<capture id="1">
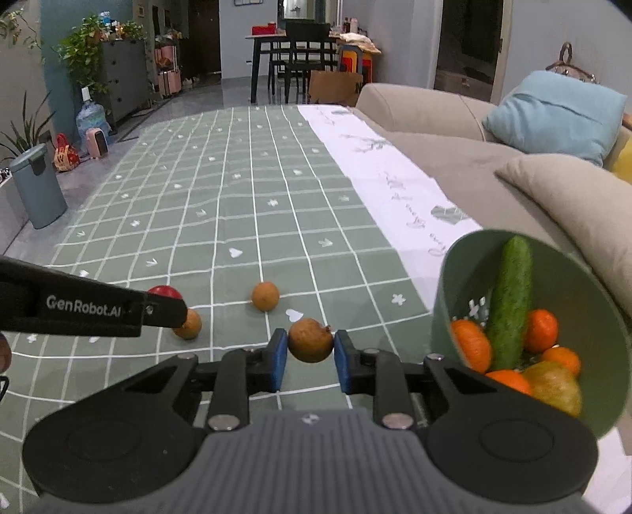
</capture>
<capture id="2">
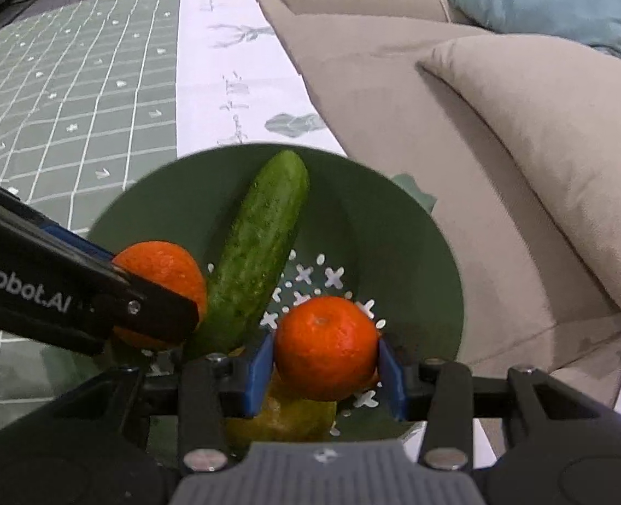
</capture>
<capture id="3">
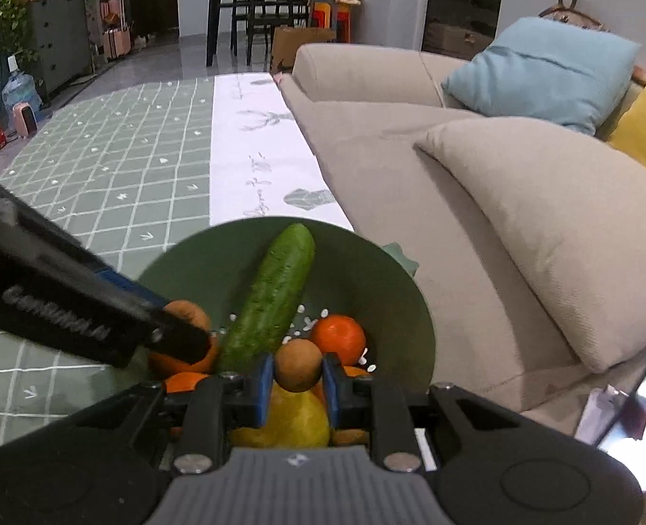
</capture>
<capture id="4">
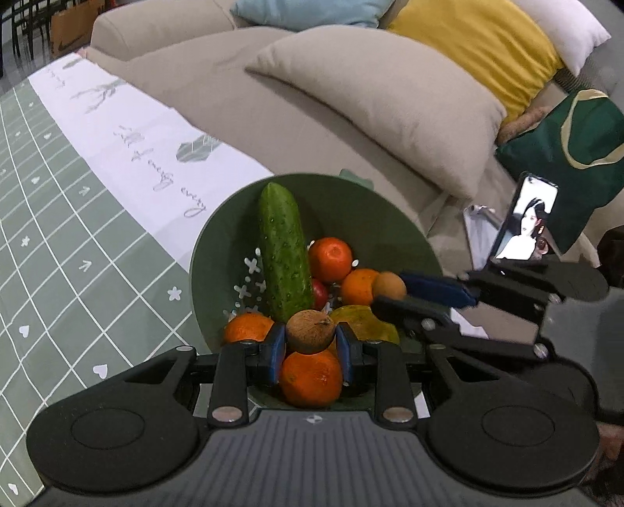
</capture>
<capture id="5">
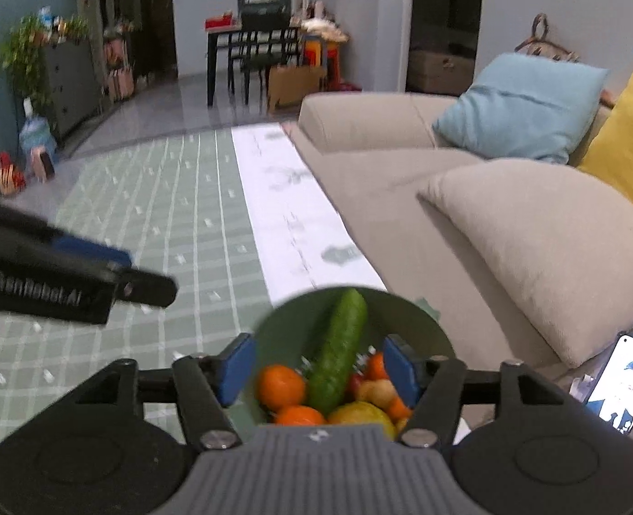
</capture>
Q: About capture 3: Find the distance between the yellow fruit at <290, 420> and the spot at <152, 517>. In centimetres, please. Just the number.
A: 14.4
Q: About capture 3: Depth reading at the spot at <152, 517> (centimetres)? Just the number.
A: 3.8
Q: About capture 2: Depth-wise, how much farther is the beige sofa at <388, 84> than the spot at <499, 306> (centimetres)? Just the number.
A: 18.4
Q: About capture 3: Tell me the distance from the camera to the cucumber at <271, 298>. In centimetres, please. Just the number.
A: 23.2
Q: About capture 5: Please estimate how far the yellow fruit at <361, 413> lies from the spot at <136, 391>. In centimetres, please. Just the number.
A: 22.6
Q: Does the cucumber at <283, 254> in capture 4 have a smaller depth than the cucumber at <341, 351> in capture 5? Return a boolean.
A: true
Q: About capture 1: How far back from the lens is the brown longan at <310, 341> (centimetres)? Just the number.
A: 12.9
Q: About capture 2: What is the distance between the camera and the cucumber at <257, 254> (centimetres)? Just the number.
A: 21.8
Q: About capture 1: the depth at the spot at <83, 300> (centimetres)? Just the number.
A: 7.1
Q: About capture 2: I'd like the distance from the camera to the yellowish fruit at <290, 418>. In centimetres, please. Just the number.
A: 16.2
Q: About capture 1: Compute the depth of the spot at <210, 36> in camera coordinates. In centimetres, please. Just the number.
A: 359.5
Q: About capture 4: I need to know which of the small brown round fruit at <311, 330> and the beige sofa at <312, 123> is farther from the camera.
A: beige sofa
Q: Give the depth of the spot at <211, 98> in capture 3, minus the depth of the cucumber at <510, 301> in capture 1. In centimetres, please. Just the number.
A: 51.7
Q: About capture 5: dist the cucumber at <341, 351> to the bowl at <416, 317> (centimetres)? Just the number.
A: 8.3
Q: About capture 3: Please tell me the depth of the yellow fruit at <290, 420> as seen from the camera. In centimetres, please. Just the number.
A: 17.5
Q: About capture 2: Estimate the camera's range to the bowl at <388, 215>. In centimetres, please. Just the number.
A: 23.8
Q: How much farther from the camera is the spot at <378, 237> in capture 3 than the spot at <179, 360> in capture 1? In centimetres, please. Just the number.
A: 29.8
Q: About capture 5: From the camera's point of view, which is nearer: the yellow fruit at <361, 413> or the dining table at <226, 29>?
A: yellow fruit
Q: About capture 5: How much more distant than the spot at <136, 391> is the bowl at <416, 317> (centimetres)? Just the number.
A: 25.5
